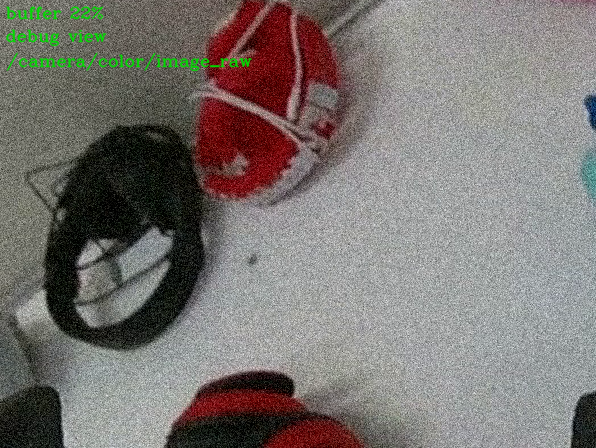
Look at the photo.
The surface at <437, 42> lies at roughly 62 centimeters from the camera.
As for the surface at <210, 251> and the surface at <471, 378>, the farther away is the surface at <210, 251>.
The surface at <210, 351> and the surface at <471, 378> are 23 centimeters apart.
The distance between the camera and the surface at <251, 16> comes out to 66 centimeters.
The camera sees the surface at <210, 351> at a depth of 64 centimeters.
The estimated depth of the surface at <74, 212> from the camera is 75 centimeters.
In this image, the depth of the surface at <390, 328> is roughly 54 centimeters.
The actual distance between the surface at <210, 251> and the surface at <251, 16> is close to 18 centimeters.
